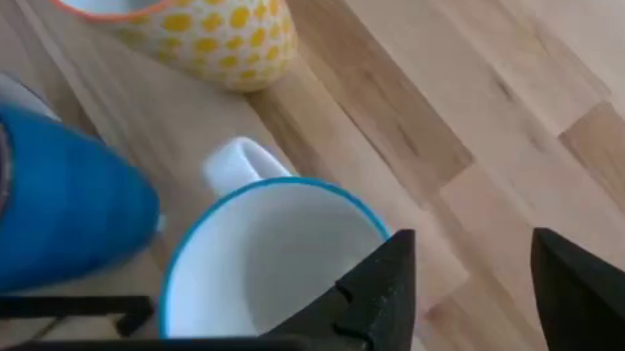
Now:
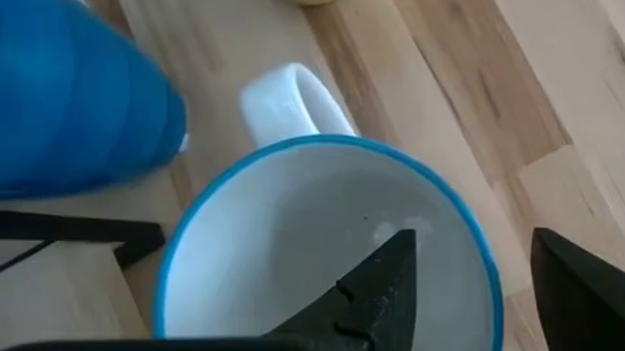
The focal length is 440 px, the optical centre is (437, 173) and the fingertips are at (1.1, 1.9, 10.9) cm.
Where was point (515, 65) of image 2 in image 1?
[421, 109]
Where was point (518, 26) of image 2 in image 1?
[418, 79]
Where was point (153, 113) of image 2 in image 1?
[132, 199]
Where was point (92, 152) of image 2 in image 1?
[86, 239]
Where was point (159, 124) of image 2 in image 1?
[137, 208]
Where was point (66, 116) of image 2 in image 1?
[63, 212]
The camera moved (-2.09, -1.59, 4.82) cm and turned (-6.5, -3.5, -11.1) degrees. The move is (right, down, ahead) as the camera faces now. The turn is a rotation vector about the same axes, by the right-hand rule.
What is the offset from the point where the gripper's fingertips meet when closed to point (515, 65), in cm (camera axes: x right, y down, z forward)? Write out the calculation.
Same point in image 1: (421, 109)
Lens distortion: small
With the camera's turn undone = (421, 109) rotated by (6.5, 3.5, 11.1) degrees = (466, 58)
Parallax in x = 466 − 515 = -49 px
Pixels from centre = 466 − 437 = 29 px
Depth = (focal length × move right − pixels from centre × move ahead) ÷ parallax = (440 × (-2.09) − 29 × 4.82) ÷ (-49) = (-919.6 − 139.78) ÷ (-49) = -1059.38 ÷ (-49) = 21.6 cm
Right of the camera = (x − centre x) × depth ÷ focal length = (515 − 437) × 21.6 ÷ 440 = 3.8 cm
Down from the camera = (y − centre y) × depth ÷ focal length = (65 − 173) × 21.6 ÷ 440 = -5.3 cm
Offset = (right, down, depth) − fingertips = (3.8, -5.3, 21.6) − (1.1, 1.9, 10.9) = (2.7, -7.2, 10.7) cm
Between the fingers? no
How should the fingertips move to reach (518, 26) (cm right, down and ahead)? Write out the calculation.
Same point in image 1: (418, 79)
Lens distortion: small
With the camera's turn undone = (418, 79) rotated by (6.5, 3.5, 11.1) degrees = (469, 26)
Parallax in x = 469 − 518 = -49 px
Pixels from centre = 469 − 437 = 32 px
Depth = (focal length × move right − pixels from centre × move ahead) ÷ parallax = (440 × (-2.09) − 32 × 4.82) ÷ (-49) = (-919.6 − 154.24) ÷ (-49) = -1073.84 ÷ (-49) = 21.9 cm
Right of the camera = (x − centre x) × depth ÷ focal length = (518 − 437) × 21.9 ÷ 440 = 4.0 cm
Down from the camera = (y − centre y) × depth ÷ focal length = (26 − 173) × 21.9 ÷ 440 = -7.3 cm
Offset = (right, down, depth) − fingertips = (4.0, -7.3, 21.9) − (1.1, 1.9, 10.9) = (2.9, -9.2, 11.0) cm
Between the fingers? no
